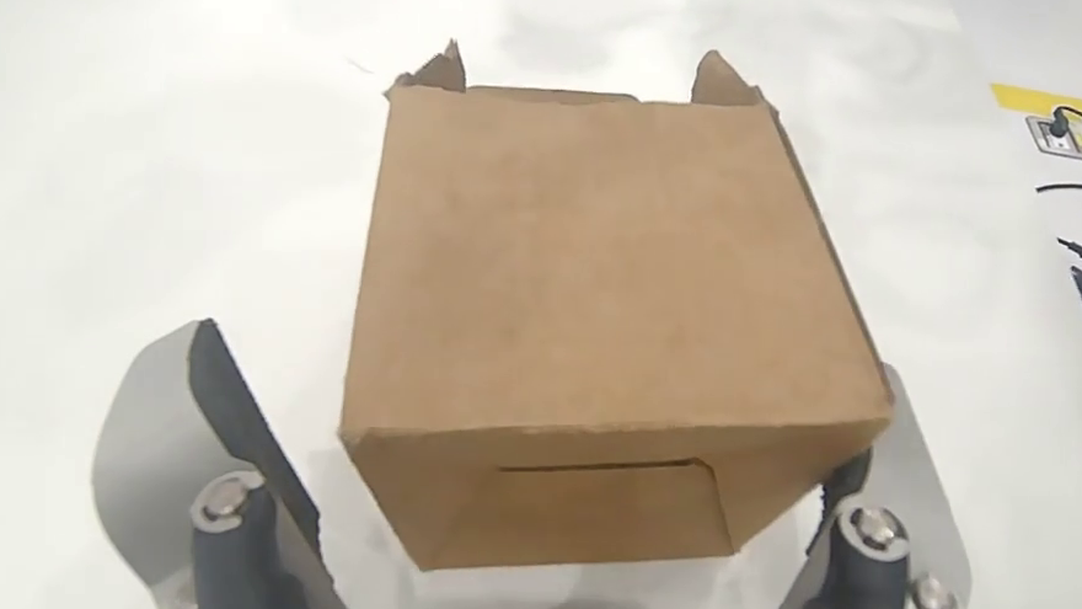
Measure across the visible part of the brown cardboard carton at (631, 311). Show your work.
Actual size ≈ 8.3 cm
Opposite edges: (358, 303), (861, 319)
Size in pixels = √((861 − 358)² + (319 − 303)²) = 503 px
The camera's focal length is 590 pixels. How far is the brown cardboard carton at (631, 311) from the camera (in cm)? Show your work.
Distance from the camera = focal length × actual size ÷ size in pixels = 590 × 8.3 ÷ 503 = 9.7 cm
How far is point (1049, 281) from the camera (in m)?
0.219
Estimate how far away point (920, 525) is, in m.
0.085
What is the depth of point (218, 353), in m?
0.100
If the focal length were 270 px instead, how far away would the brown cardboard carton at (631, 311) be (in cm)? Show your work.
Distance from the camera = focal length × actual size ÷ size in pixels = 270 × 8.3 ÷ 503 = 4.5 cm
